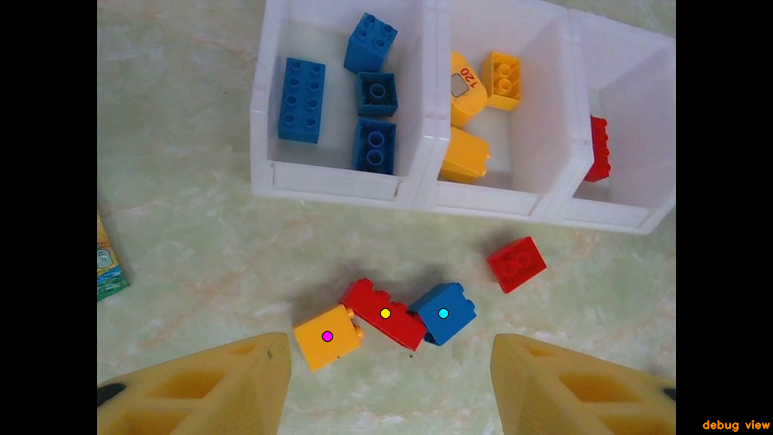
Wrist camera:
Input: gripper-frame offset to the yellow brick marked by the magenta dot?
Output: 0.043 metres left, then 0.118 metres down, then 0.104 metres forward.
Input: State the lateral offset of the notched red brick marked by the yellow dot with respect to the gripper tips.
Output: 0.004 metres left.
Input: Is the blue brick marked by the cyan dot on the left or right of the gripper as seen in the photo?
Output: Right.
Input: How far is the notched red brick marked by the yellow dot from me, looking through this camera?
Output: 0.258 metres.
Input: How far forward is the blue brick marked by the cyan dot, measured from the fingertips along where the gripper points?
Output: 0.132 metres.
